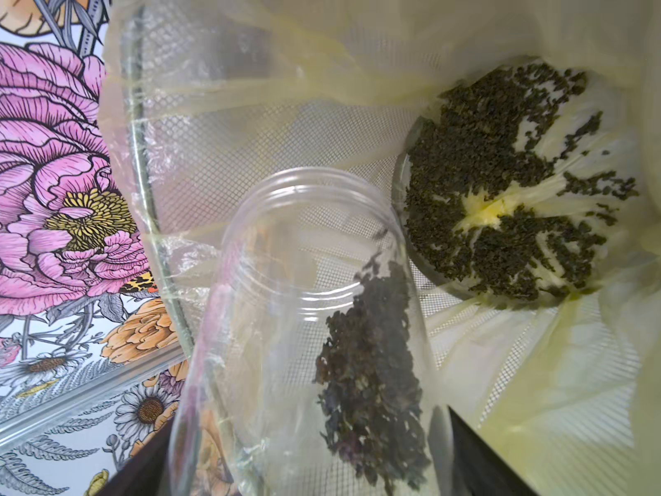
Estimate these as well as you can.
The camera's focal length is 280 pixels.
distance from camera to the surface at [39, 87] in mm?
218 millimetres
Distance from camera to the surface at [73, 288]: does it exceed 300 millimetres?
Yes
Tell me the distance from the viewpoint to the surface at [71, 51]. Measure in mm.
216 millimetres
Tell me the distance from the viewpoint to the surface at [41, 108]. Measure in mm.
227 millimetres
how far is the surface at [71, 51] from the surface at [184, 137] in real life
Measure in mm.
160 millimetres
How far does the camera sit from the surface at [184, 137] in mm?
159 millimetres
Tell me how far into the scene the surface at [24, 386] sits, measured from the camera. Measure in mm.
434 millimetres
